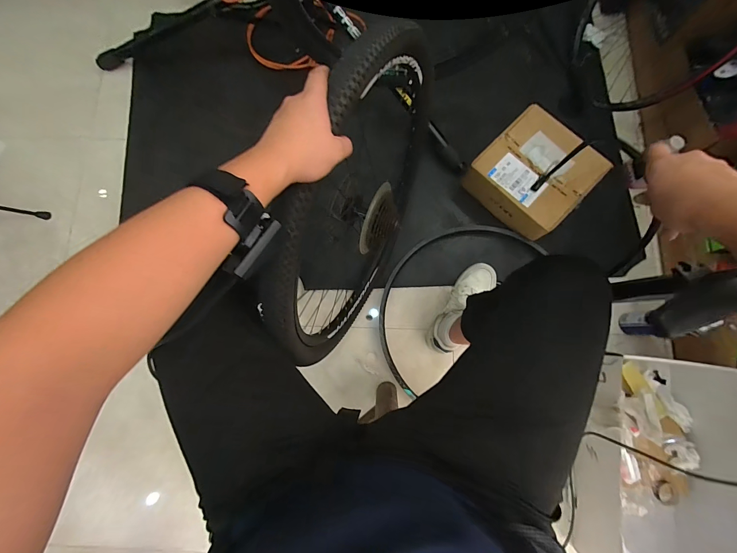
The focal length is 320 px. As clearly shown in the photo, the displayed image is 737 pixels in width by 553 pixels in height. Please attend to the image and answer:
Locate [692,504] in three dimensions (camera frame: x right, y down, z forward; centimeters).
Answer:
(81.6, 57.4, 80.4)

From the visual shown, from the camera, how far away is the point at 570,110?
1.114 meters

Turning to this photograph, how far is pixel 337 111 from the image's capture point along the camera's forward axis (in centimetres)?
35.9

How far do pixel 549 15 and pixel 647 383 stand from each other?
1.145 meters

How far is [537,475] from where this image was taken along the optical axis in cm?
37.4

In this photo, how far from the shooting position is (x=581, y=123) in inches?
43.67

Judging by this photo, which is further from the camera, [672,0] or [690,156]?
[672,0]

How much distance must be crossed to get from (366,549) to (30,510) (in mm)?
195

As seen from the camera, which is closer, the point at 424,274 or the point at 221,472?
the point at 221,472

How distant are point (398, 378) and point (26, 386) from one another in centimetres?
79.9

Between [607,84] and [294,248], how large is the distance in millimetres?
1170

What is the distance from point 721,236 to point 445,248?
707 mm

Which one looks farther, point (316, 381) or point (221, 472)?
point (316, 381)

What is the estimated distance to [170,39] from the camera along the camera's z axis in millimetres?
1193

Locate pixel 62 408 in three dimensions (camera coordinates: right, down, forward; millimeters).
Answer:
(-172, 74, 180)

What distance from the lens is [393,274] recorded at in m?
0.954

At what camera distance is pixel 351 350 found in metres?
0.923

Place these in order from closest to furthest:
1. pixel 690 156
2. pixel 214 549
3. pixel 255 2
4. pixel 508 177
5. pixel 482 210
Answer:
pixel 690 156
pixel 214 549
pixel 508 177
pixel 482 210
pixel 255 2

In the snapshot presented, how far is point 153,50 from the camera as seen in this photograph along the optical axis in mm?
1174

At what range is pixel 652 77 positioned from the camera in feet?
3.223

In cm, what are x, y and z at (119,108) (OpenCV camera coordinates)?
(-91.6, -61.8, 117.4)

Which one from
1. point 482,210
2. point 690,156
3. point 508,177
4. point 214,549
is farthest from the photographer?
point 482,210

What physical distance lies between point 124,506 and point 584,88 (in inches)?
76.26
